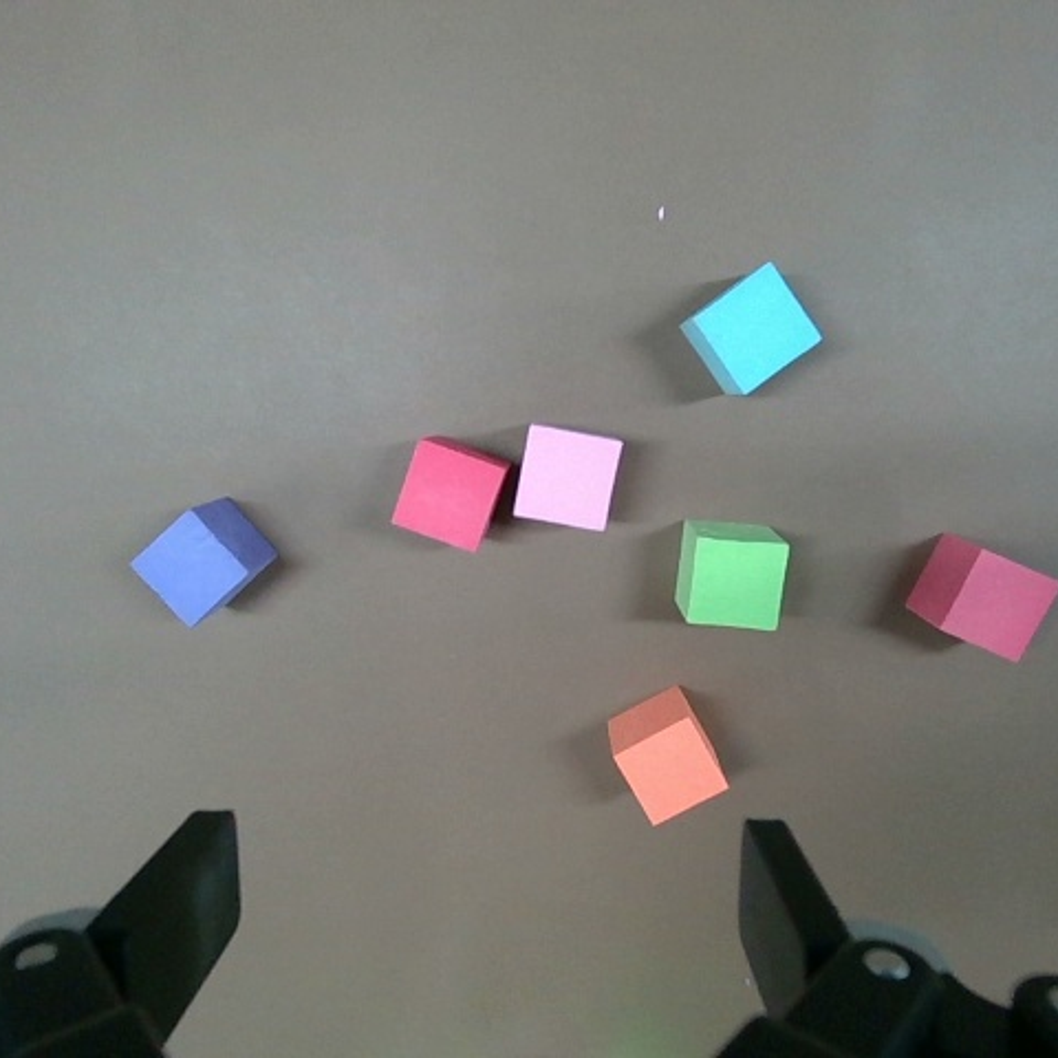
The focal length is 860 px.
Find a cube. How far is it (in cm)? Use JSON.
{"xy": [970, 594], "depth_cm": 56.1}
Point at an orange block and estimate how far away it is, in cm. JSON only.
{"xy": [662, 750], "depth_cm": 58.2}
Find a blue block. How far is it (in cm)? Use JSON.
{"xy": [750, 331], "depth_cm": 53.3}
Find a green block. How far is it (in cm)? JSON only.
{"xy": [730, 563], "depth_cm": 56.1}
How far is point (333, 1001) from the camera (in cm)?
69.3
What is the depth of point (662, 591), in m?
0.627
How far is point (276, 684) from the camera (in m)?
0.648
